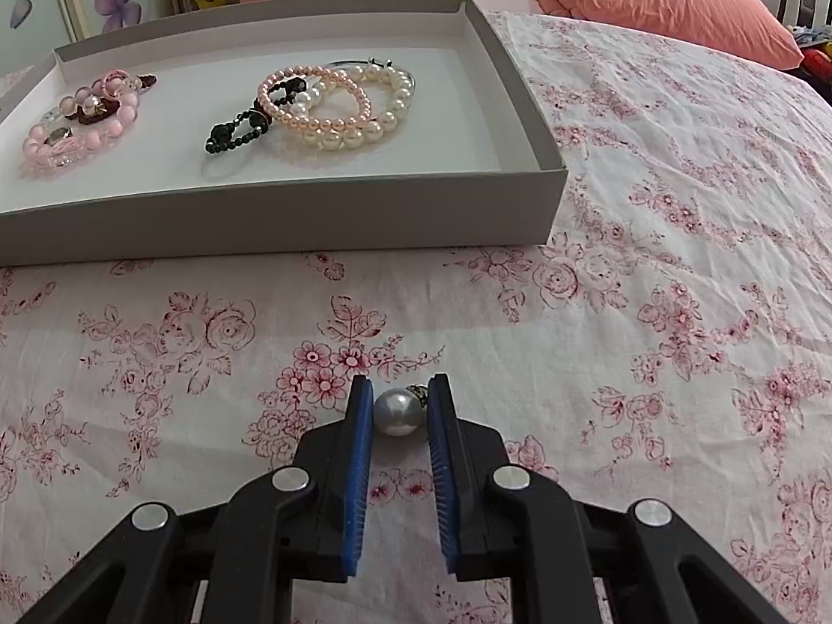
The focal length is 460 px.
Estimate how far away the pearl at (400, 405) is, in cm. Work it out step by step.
Real span ~ 1.4 cm
Edge pixels: (400, 387), (400, 437)
Span in pixels = 437 - 387 = 50 px
Distance = focal length * real span / span in pixels = 460 * 1.4 / 50 = 12.9 cm
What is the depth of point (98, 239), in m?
0.149
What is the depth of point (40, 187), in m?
0.196
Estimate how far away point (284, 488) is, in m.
0.070
